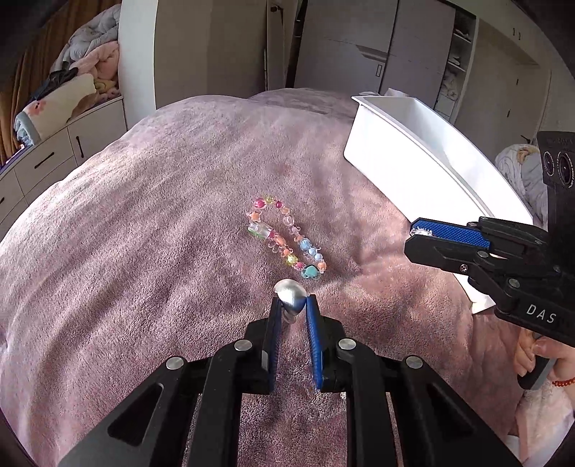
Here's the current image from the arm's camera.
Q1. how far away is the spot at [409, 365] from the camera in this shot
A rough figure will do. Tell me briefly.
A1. Close to 6 centimetres.

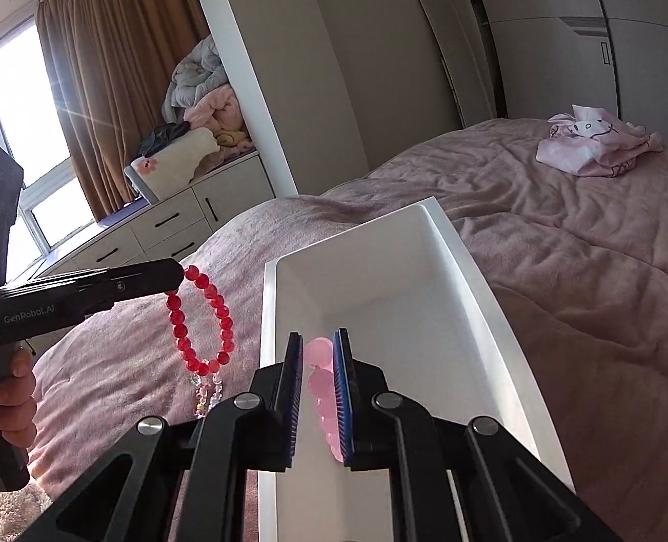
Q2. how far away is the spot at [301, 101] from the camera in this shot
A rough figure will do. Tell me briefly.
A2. Close to 115 centimetres.

